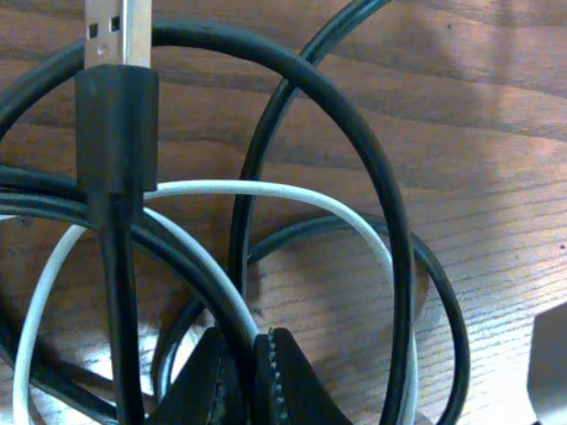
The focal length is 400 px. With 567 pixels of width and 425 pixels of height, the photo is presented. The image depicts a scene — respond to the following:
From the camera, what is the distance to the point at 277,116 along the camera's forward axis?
9.7 centimetres

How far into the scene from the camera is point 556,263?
167 millimetres

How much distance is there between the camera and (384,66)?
4.58 inches

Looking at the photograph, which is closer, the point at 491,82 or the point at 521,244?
the point at 491,82

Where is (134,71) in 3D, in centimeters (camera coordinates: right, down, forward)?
(-2.4, -2.2, 6.1)

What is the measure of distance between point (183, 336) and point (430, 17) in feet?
0.372

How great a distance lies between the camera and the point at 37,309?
81 millimetres

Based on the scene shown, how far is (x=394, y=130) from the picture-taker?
0.122 m

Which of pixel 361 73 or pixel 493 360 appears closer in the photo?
pixel 361 73

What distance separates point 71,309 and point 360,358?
89 mm

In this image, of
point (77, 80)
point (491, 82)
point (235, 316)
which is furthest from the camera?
point (491, 82)

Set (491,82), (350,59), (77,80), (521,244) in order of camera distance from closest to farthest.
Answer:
1. (77,80)
2. (350,59)
3. (491,82)
4. (521,244)

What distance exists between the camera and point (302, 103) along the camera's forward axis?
0.352 ft

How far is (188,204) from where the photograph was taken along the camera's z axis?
98 millimetres

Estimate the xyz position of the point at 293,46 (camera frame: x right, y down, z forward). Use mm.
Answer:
(2, -43, 103)

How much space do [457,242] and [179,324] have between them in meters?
0.097

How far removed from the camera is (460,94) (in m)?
0.130

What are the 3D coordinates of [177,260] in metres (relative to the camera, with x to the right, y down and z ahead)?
(-0.022, 0.010, 0.081)

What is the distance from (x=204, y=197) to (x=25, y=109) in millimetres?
43

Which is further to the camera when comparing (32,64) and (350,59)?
(350,59)

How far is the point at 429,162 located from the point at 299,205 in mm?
47

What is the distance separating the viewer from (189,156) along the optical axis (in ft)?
0.317

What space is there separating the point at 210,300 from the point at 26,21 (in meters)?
0.069
